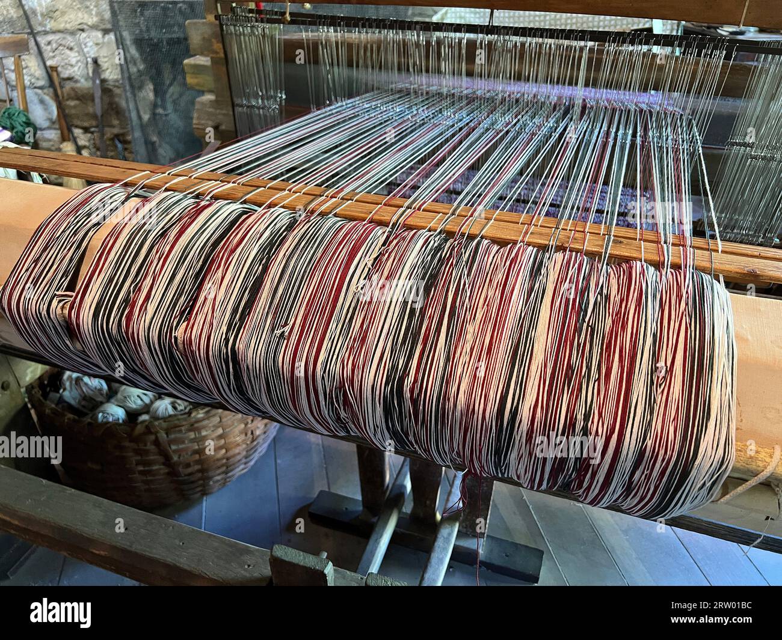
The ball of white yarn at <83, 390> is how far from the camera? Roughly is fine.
1395 mm
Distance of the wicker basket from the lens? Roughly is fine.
1281 mm
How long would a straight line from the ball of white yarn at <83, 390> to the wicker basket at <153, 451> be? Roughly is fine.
219 mm
